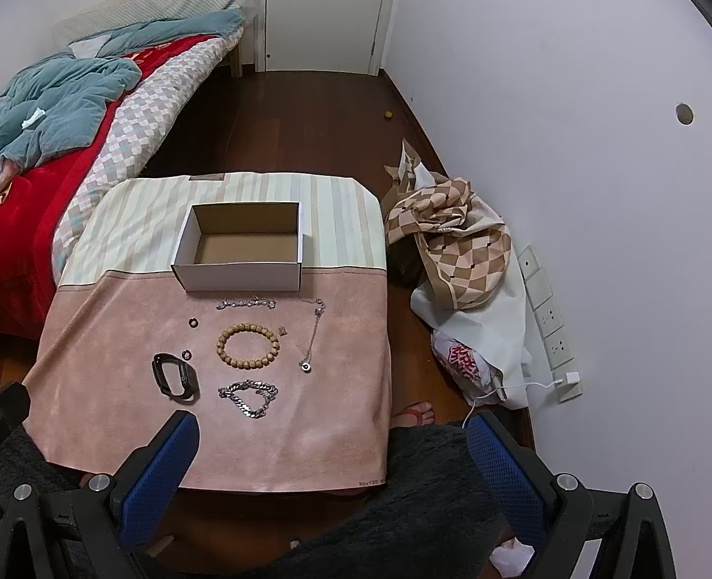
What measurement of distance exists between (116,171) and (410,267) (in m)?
0.863

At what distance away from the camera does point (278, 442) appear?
0.351m

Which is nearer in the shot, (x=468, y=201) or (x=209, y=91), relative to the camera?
(x=468, y=201)

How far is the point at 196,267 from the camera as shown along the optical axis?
1.287 ft

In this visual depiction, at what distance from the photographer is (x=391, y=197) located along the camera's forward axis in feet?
3.365

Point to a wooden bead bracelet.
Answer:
(248,345)

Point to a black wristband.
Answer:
[174, 376]

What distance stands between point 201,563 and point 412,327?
924 millimetres

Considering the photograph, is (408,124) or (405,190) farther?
(408,124)

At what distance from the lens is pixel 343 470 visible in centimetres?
34.6

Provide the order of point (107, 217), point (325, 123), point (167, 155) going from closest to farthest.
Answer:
point (107, 217) < point (167, 155) < point (325, 123)

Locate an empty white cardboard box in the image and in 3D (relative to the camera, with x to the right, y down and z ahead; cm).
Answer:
(242, 274), at (-15.5, -2.2, 42.0)

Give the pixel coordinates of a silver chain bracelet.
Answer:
[248,397]

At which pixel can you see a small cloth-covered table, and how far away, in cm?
(102, 384), 33.6 cm

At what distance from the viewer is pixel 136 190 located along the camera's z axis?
53.9cm

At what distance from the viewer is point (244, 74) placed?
190.3 centimetres

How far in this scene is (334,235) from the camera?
54.1cm

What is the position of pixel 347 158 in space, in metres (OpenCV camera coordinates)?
(-0.031, -0.615, 1.413)

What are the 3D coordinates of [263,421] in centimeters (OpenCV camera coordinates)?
(-11.4, 16.3, 36.2)

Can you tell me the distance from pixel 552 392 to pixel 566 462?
0.201 m

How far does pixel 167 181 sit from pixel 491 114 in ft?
3.381

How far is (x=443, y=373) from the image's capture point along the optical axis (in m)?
0.912

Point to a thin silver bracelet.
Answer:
[247,303]
